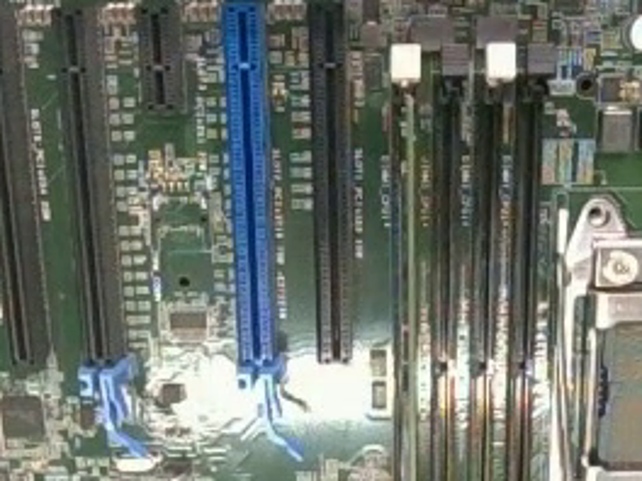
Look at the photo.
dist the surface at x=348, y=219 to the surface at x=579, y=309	0.064 m
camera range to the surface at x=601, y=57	0.236 m
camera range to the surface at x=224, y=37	0.235 m
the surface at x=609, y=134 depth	0.233 m
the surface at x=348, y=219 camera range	0.246 m
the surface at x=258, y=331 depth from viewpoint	0.248 m
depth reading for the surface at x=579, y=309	0.246 m
